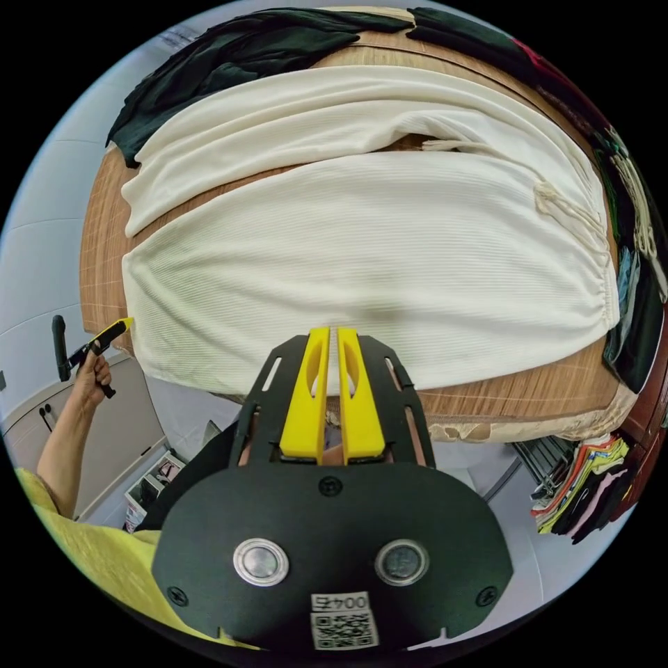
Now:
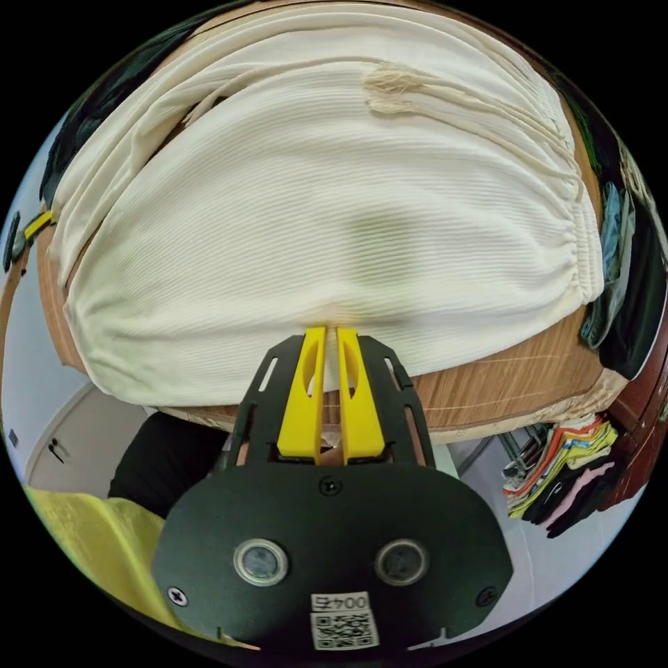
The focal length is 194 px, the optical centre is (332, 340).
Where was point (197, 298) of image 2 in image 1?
[422, 284]
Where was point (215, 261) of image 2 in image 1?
[447, 261]
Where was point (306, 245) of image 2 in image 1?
[502, 273]
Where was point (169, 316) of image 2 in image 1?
[380, 291]
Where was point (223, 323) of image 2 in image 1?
[441, 310]
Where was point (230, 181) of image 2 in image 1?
[464, 211]
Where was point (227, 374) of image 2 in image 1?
[418, 358]
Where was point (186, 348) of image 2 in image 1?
[383, 327]
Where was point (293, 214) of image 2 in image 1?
[498, 252]
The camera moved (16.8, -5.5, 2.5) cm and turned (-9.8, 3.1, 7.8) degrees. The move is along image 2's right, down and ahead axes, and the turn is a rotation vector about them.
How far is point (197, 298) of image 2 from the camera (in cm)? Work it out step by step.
In image 1: (422, 284)
Lens distortion: too large to triangulate
Depth by eye: about 12.7 cm
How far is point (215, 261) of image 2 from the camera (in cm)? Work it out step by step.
In image 1: (447, 261)
Lens distortion: too large to triangulate
Depth by eye: about 11.7 cm
